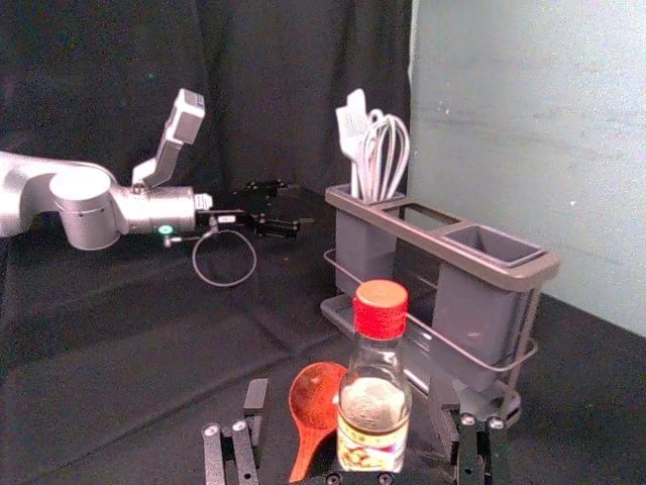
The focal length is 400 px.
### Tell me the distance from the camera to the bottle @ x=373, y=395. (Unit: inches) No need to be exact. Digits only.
9

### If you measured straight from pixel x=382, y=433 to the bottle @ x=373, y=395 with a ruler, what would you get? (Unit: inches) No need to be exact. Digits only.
1

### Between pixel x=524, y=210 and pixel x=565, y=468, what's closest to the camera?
pixel x=565, y=468

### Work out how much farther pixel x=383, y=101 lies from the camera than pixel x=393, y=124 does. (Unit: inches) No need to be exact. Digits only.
25

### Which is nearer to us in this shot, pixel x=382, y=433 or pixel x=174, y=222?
pixel x=382, y=433

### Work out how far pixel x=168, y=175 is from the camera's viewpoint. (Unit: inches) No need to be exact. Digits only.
18

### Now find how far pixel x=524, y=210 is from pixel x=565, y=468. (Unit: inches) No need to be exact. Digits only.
25

